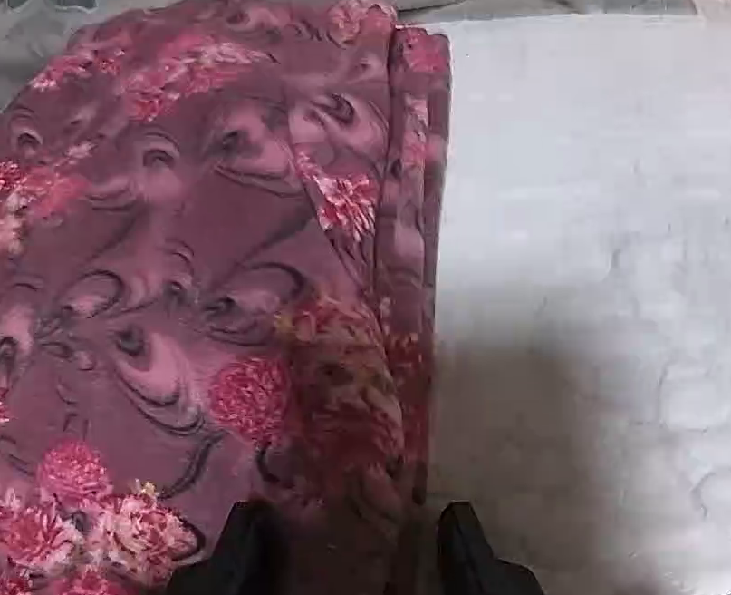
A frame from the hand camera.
**Question:** Which sits closer to the camera, the spot at pixel (x=479, y=261) or the spot at pixel (x=43, y=172), in this frame?
**Answer:** It's the spot at pixel (x=479, y=261).

**Question:** Under 2 inches from the camera, the spot at pixel (x=6, y=581)? True or false?
**Answer:** false

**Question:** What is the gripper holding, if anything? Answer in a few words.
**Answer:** Nothing, its jaws are open

**Question:** Need depth of the folded garment at (x=157, y=316) from the camera. [inches]
**Answer:** Depth: 5.3 inches.

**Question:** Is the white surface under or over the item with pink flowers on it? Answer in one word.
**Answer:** Under

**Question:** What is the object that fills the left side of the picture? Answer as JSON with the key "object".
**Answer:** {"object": "folded cloth"}

**Question:** For this image, determine the depth of the spot at pixel (x=388, y=441). [inches]
**Answer:** I'd estimate 4.3 inches.

